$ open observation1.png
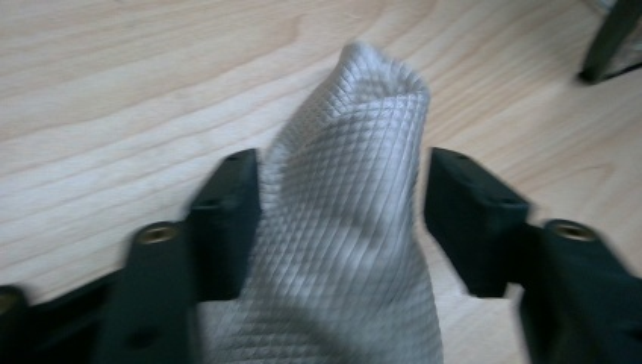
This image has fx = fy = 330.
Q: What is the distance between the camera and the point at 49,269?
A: 3.7 inches
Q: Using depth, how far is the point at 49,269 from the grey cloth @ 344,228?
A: 3.4 inches
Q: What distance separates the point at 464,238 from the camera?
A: 3.2 inches
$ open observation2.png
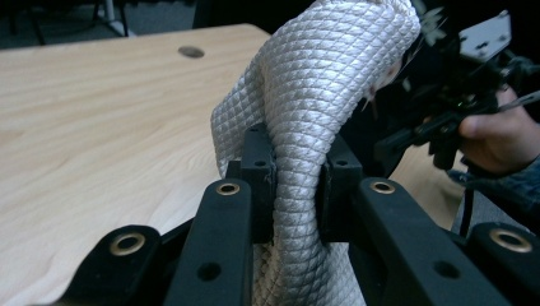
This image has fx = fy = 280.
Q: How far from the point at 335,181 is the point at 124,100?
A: 14.9 inches
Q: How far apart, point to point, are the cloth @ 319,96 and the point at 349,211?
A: 1.5 inches
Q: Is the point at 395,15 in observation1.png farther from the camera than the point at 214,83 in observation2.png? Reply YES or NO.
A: NO
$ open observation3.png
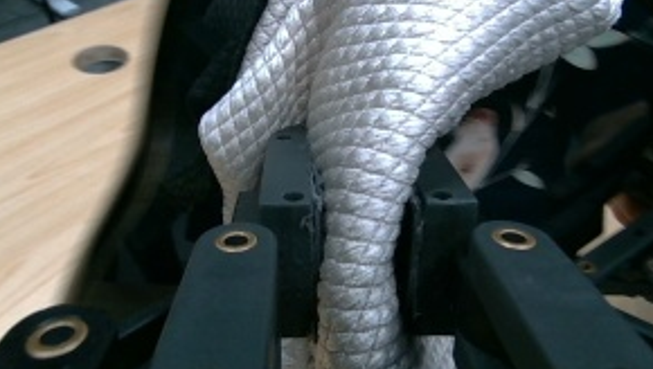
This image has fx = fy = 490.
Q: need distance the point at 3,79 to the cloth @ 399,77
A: 17.2 inches
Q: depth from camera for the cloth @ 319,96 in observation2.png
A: 3.5 inches
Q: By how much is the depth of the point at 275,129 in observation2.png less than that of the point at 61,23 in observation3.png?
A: 15.1 inches
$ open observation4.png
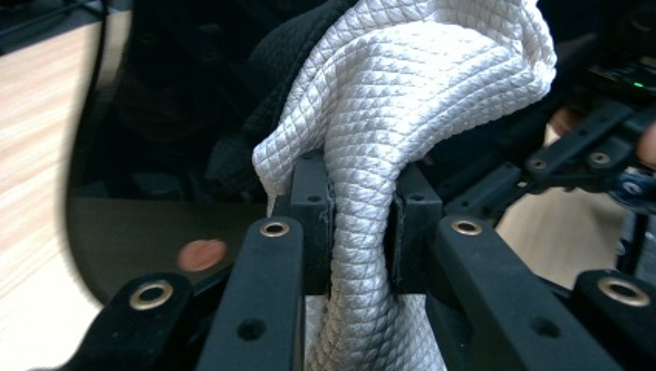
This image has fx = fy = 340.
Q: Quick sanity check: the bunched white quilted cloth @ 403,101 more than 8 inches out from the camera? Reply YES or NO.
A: NO
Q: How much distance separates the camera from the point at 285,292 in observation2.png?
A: 3.3 inches
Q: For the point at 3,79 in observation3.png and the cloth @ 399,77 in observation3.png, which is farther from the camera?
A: the point at 3,79 in observation3.png
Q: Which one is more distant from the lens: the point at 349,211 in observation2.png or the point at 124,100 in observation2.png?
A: the point at 124,100 in observation2.png
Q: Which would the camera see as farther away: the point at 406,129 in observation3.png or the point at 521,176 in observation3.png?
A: the point at 521,176 in observation3.png
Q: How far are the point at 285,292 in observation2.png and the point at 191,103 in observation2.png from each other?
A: 14.3 inches
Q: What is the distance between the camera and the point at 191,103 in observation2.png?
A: 16.1 inches
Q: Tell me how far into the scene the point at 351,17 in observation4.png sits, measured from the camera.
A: 3.7 inches
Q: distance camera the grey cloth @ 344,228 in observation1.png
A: 3.4 inches
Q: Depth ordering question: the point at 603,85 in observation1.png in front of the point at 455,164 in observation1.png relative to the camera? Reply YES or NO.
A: NO
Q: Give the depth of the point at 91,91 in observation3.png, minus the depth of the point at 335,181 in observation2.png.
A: 12.9 inches
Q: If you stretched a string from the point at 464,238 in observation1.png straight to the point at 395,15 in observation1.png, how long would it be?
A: 5.0 inches
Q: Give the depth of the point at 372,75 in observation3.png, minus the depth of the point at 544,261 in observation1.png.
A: 1.1 inches
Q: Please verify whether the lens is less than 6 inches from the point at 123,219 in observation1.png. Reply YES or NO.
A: YES
